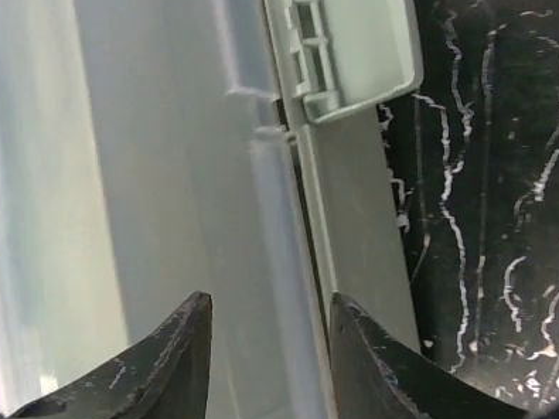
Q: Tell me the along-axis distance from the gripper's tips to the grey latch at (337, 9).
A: ~6.1 inches.
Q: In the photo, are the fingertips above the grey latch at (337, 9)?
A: No.
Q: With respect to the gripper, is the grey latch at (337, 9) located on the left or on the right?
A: Right.
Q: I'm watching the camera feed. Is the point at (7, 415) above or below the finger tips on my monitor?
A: Below.
